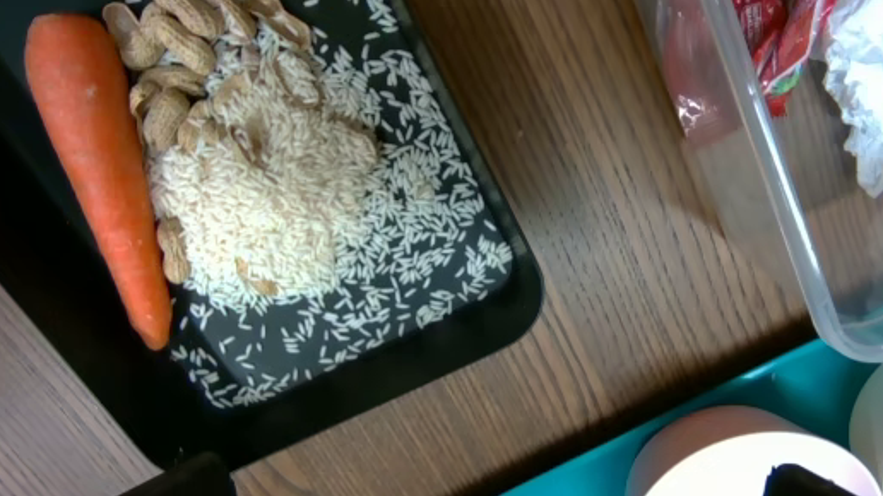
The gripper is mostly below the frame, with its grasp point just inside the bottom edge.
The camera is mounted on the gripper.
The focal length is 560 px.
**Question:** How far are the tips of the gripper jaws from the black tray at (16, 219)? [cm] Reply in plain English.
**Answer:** Distance from the claw tips to the black tray is estimated at 24.3 centimetres.

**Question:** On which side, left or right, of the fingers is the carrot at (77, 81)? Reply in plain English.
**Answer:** To center on the carrot, the arm must translate left.

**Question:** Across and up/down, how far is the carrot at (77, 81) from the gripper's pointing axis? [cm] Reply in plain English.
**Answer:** The in-plane displacement from the gripper axis to the carrot at (77, 81) amounts to 15.2 centimetres to the left and 5.2 centimetres up.

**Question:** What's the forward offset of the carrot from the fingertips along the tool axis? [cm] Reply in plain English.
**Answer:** The forward distance from the fingertips along the tool axis to the carrot is 14.0 centimetres.

